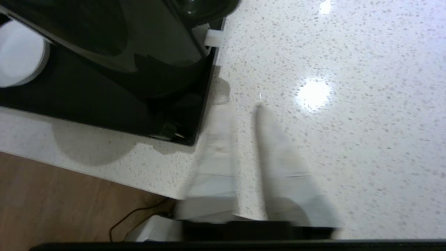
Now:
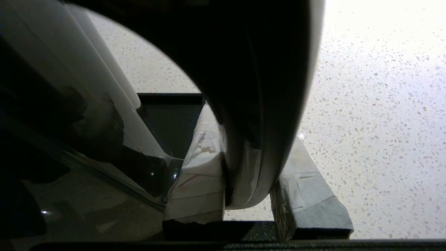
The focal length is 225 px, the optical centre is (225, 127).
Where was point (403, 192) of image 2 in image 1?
[402, 52]
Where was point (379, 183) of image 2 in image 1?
[384, 44]
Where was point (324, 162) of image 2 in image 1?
[340, 26]
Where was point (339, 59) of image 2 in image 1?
out of view
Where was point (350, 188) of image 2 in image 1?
[357, 46]
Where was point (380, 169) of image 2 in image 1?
[389, 33]
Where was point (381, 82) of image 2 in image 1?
out of view
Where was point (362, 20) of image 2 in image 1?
out of view
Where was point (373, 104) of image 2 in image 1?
out of view
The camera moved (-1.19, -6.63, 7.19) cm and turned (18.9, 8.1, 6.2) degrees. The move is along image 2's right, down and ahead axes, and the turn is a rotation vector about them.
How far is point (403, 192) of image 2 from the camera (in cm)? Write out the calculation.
Match in image 1: (402, 52)
Lens distortion: small
Without the rotation = (402, 52) rotated by (-18.9, -8.1, -6.2) degrees = (343, 118)
Disparity in y = 118 - 192 = -74 px
Pixels from centre = 118 - 127 = -9 px
Depth = (focal length * move down - pixels from centre * move ahead) / disparity = (225 * (-6.63) - (-9) * 7.19) / (-74) = (-1491.75 - (-64.71)) / (-74) = -1427.04 / (-74) = 19.3 cm
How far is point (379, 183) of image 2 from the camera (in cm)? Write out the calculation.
Match in image 1: (384, 44)
Lens distortion: small
Without the rotation = (384, 44) rotated by (-18.9, -8.1, -6.2) degrees = (327, 112)
Disparity in y = 112 - 183 = -71 px
Pixels from centre = 112 - 127 = -15 px
Depth = (focal length * move down - pixels from centre * move ahead) / disparity = (225 * (-6.63) - (-15) * 7.19) / (-71) = (-1491.75 - (-107.85)) / (-71) = -1383.9 / (-71) = 19.5 cm
